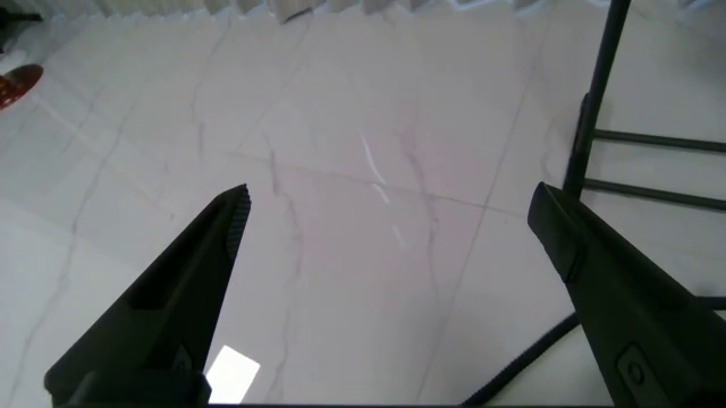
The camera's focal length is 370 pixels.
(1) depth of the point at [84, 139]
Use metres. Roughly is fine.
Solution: 1.51 metres from the camera.
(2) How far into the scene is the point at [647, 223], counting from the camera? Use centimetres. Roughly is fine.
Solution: 72 centimetres from the camera.
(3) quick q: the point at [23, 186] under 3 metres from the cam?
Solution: yep
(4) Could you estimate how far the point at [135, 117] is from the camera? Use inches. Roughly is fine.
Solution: I'd say 59 inches.
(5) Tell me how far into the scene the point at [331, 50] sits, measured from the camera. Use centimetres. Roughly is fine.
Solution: It's 135 centimetres away.
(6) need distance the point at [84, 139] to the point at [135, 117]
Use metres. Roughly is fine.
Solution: It comes to 0.24 metres.
